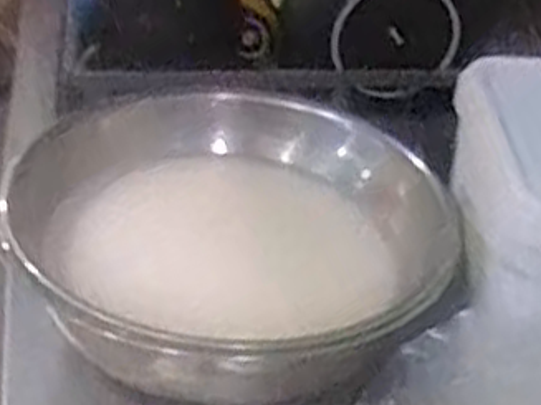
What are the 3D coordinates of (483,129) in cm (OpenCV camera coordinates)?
(18.1, -6.2, 96.2)

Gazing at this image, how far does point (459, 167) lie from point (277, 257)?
18.3cm

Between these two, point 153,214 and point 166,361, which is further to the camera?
point 153,214

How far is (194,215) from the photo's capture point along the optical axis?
105.9 centimetres

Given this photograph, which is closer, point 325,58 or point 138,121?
point 138,121

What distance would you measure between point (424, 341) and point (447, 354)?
2.0cm

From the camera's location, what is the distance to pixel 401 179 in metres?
1.07

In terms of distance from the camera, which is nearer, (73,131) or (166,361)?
(166,361)

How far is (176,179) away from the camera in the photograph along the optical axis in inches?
43.09

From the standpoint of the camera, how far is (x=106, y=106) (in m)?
1.15

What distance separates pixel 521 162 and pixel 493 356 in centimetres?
15.7

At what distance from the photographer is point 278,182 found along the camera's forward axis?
1.08 metres

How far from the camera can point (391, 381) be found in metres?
0.87

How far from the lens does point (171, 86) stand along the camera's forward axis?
47.24 inches

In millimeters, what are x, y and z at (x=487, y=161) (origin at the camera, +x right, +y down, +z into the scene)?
(180, -34, 942)

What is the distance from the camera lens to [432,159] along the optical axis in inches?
52.91

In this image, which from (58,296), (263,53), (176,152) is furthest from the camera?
(263,53)

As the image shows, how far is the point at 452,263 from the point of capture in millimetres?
941

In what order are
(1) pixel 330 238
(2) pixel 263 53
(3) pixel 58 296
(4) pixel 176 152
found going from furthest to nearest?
(2) pixel 263 53 > (4) pixel 176 152 > (1) pixel 330 238 > (3) pixel 58 296

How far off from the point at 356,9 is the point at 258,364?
0.50 metres

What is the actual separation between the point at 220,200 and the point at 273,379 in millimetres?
238

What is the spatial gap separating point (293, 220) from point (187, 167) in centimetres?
13.0

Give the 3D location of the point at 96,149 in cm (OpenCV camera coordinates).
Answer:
(-17.2, -5.3, 110.7)
